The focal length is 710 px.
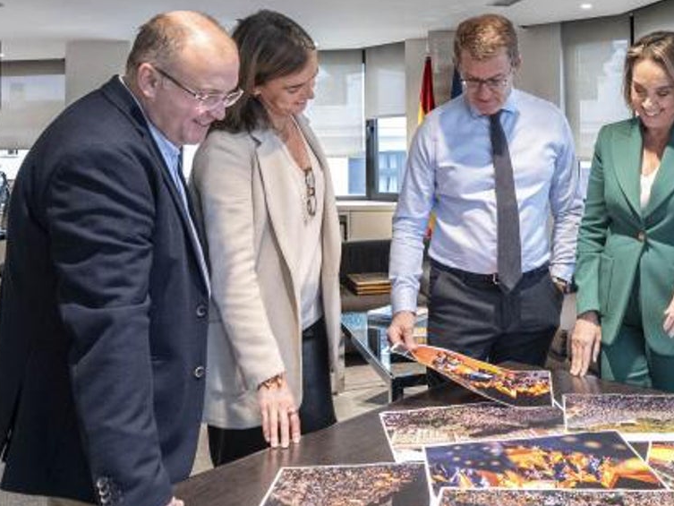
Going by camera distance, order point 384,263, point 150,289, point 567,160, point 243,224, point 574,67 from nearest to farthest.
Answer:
point 150,289 < point 243,224 < point 567,160 < point 384,263 < point 574,67

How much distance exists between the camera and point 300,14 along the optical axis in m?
6.23

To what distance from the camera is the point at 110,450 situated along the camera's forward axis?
2.77 feet

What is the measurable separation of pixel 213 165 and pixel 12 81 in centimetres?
830

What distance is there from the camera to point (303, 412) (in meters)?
1.48

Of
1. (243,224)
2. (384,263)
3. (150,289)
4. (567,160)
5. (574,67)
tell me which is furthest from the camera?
(574,67)

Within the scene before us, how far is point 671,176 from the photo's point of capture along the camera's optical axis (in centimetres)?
156

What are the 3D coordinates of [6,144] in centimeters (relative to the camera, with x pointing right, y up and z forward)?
(-389, 128, 851)

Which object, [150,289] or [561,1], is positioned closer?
[150,289]

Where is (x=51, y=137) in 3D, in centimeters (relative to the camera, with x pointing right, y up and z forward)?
(-38, 15, 96)

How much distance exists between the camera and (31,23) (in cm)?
659

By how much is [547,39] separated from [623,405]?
6161 millimetres

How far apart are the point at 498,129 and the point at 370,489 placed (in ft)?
3.62

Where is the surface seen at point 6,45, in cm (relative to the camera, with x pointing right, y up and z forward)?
(-346, 218, 757)

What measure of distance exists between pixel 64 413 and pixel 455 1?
5.54 metres

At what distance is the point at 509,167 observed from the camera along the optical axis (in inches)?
68.9

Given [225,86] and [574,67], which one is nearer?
[225,86]

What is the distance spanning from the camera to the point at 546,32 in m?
6.78

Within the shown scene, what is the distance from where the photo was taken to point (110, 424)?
0.85 m

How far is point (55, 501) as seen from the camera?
120 cm

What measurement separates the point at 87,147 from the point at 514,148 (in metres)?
1.17

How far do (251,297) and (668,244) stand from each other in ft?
3.10

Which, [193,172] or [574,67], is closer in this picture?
[193,172]
